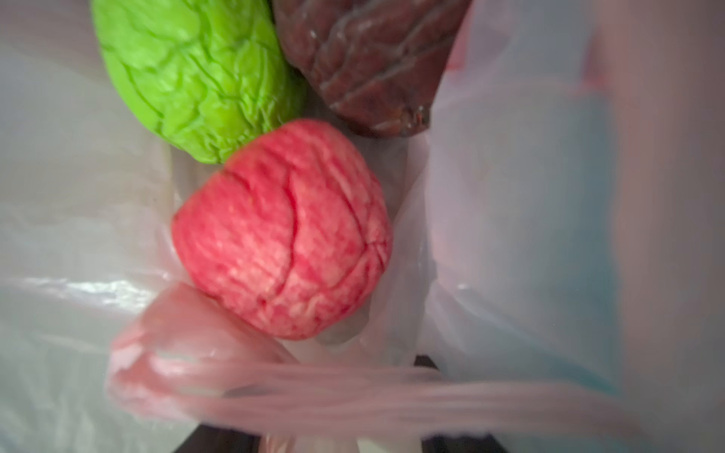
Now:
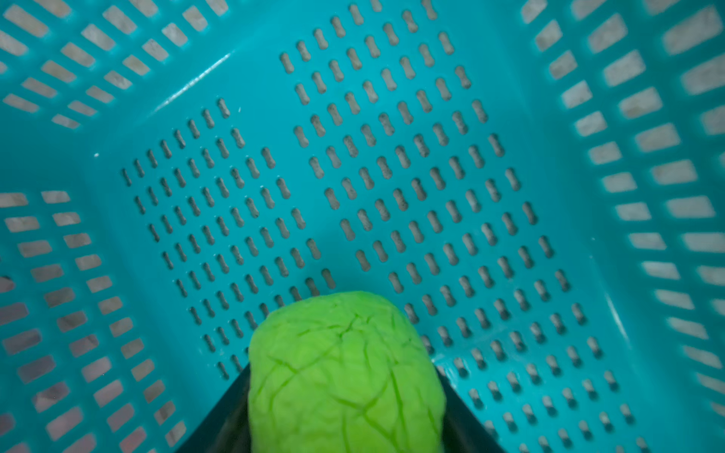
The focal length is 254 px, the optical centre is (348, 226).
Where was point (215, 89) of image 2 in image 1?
out of view
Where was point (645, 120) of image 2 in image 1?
out of view
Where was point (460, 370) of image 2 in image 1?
out of view
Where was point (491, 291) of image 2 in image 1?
out of view
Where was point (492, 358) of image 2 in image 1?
out of view
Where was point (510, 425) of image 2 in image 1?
out of view
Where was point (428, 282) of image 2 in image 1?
out of view
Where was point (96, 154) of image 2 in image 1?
out of view
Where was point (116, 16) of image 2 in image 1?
out of view
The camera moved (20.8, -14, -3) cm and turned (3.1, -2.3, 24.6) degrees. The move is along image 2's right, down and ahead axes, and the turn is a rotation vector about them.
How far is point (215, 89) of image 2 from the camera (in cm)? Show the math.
In image 1: out of view, so can't triangulate
Depth ≈ 12.4 cm
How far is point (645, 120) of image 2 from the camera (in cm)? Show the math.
In image 1: out of view, so can't triangulate
Depth ≈ 7.3 cm
